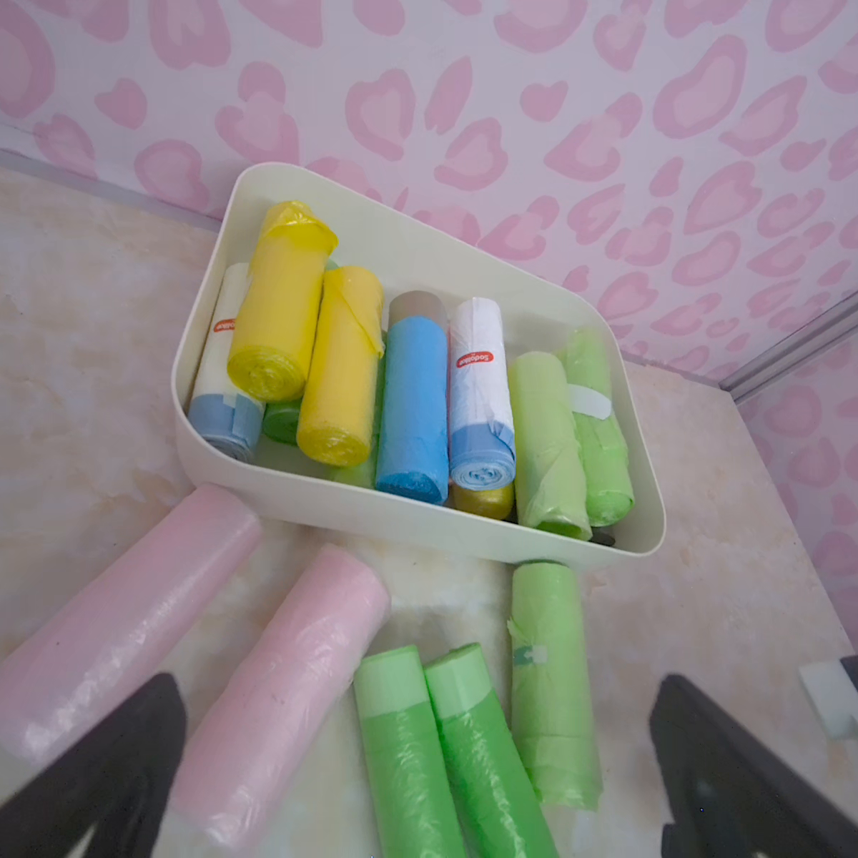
Query: If this photo were rotated 180 degrees, which would then sit nearer the top edge, the yellow roll at pixel (x=277, y=319) or the blue roll at pixel (x=415, y=466)?
Result: The blue roll.
Query: Trading the positions of the yellow roll at pixel (x=277, y=319) and the blue roll at pixel (x=415, y=466), which of them, the blue roll at pixel (x=415, y=466) or the yellow roll at pixel (x=277, y=319), moves to the right?
Result: The yellow roll.
Query: Horizontally in the camera view, the space between the yellow roll at pixel (x=277, y=319) and the blue roll at pixel (x=415, y=466) lies on which side of the blue roll at pixel (x=415, y=466), left or right?
Result: Left.
